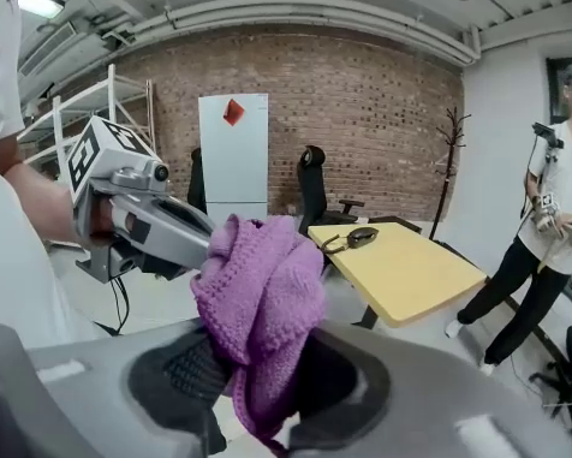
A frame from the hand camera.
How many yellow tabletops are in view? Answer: One
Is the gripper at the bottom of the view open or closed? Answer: It's closed on the fabric it's holding.
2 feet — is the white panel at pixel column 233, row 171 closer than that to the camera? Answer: Nope.
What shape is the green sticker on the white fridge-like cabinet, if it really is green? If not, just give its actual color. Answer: Red
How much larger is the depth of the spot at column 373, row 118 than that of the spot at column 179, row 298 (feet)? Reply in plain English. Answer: With the spot at column 179, row 298 set to zero depth, the spot at column 373, row 118 sits at 1.6 feet.
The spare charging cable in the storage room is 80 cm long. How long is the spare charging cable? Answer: The spare charging cable is 80 cm long.
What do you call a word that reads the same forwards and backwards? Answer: A palindrome
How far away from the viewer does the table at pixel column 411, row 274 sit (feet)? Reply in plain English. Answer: From where the picture was taken, the table at pixel column 411, row 274 is about 1.8 feet away.
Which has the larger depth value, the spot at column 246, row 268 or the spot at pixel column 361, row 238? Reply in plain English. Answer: Ranking the spot at column 246, row 268 and the spot at pixel column 361, row 238 by depth, the farther comes out as the spot at pixel column 361, row 238.
